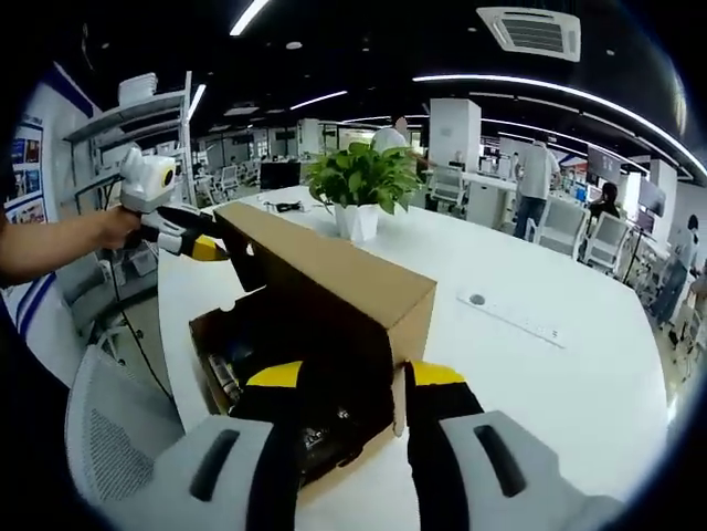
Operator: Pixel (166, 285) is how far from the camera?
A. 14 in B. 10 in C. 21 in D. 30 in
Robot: C. 21 in
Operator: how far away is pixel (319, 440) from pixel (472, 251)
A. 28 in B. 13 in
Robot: A. 28 in
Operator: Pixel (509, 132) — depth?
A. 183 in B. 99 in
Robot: A. 183 in
